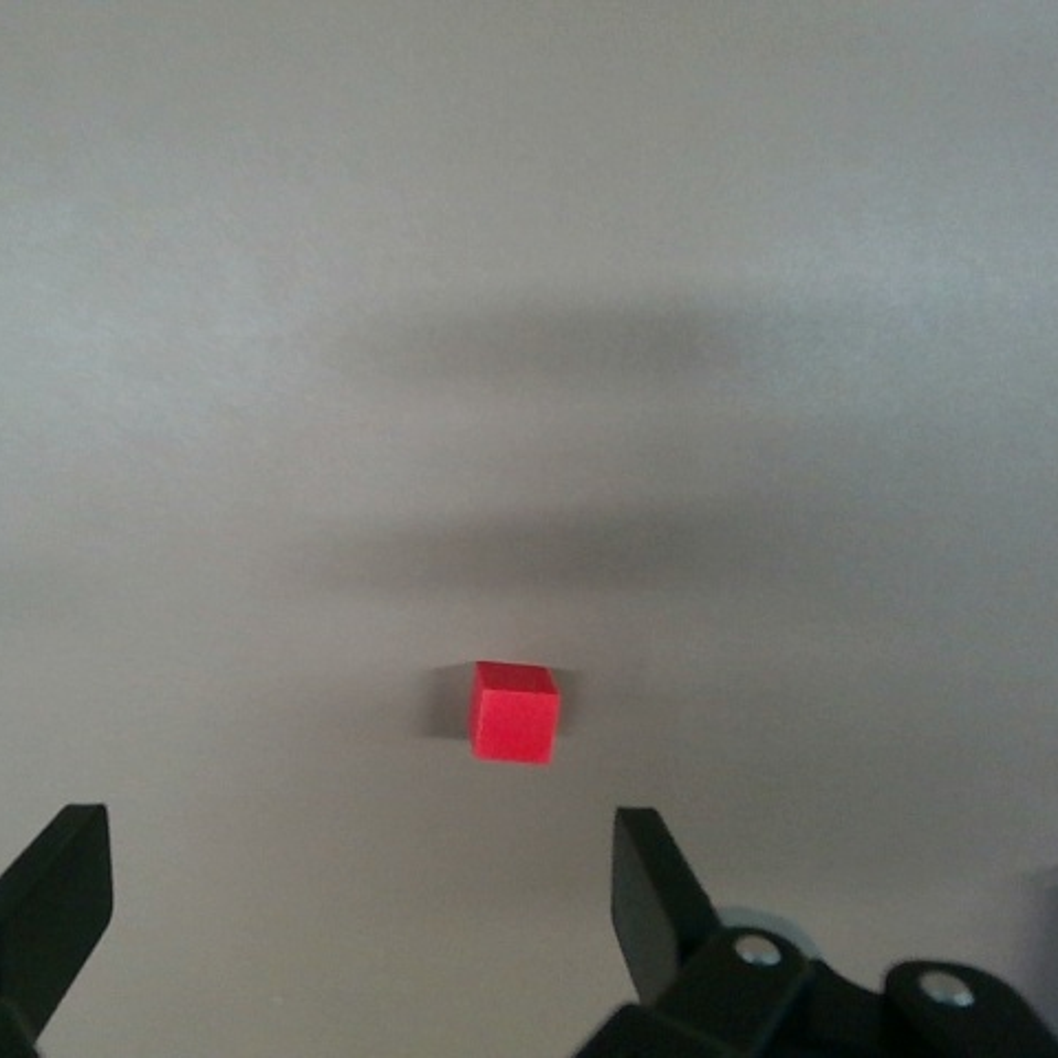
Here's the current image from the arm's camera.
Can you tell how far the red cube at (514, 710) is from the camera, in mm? 382 mm.
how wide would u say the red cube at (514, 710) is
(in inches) 1.5 in.
